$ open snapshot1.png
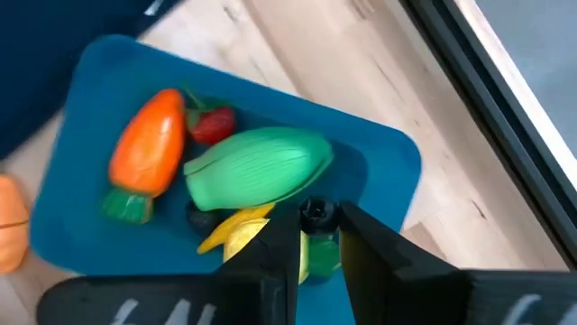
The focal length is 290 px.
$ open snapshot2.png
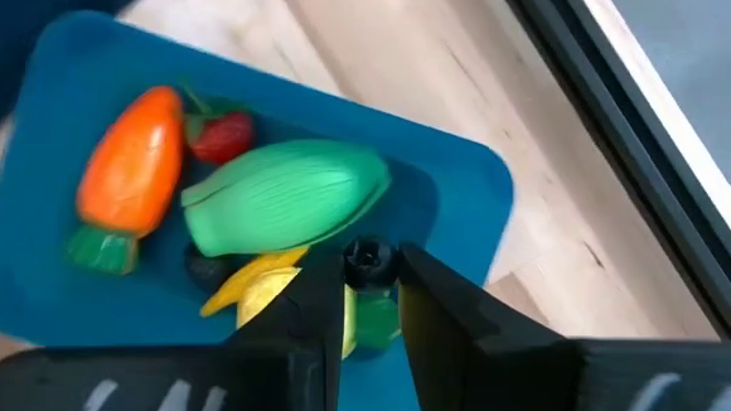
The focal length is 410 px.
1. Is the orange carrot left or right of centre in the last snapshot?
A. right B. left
B.
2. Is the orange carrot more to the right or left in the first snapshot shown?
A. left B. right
A.
